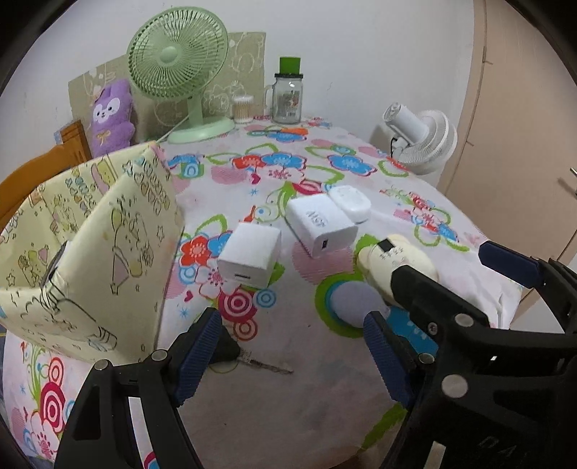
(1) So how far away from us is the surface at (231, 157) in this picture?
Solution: Around 0.338 m.
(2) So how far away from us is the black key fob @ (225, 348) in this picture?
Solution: Around 0.129 m.
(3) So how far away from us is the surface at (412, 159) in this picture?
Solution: Around 0.643 m.
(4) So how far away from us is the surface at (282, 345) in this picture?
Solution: Around 0.138 m.
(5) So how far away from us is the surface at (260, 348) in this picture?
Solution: Around 0.136 m.
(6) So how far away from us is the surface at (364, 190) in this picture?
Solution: Around 0.280 m.
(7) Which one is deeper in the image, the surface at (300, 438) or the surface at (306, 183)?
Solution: The surface at (306, 183).
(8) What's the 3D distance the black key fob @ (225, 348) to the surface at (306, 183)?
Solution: Around 0.221 m.
